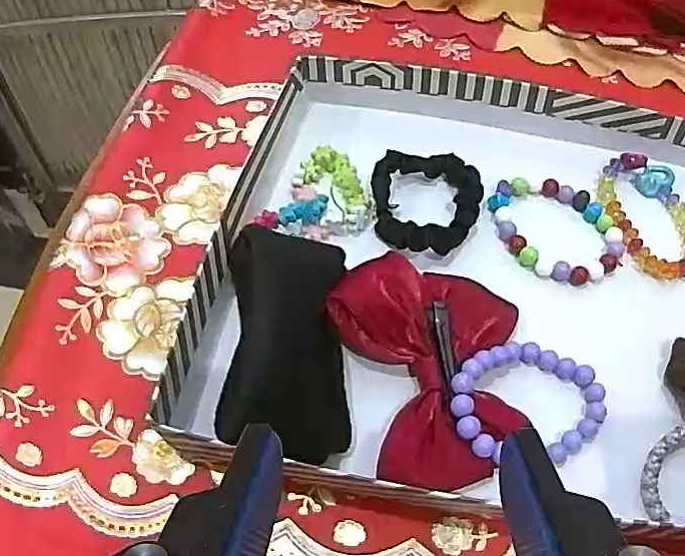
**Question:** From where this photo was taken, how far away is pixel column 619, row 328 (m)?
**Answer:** about 0.278 m

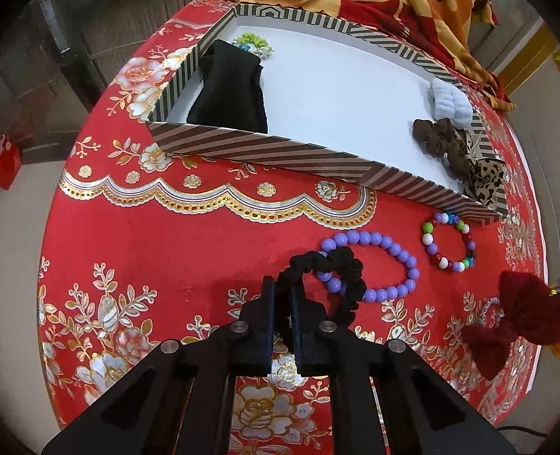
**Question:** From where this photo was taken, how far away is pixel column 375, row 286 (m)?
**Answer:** about 0.142 m

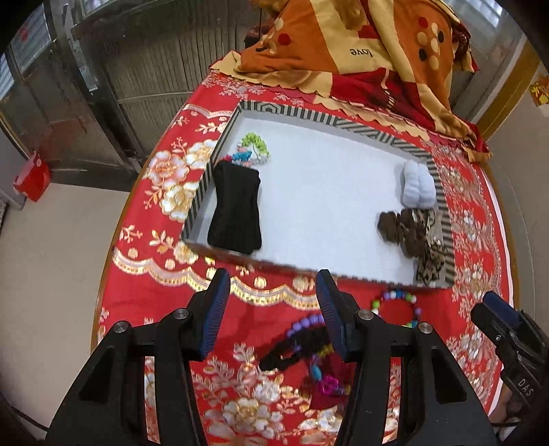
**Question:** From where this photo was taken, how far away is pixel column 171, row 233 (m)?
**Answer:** about 0.227 m

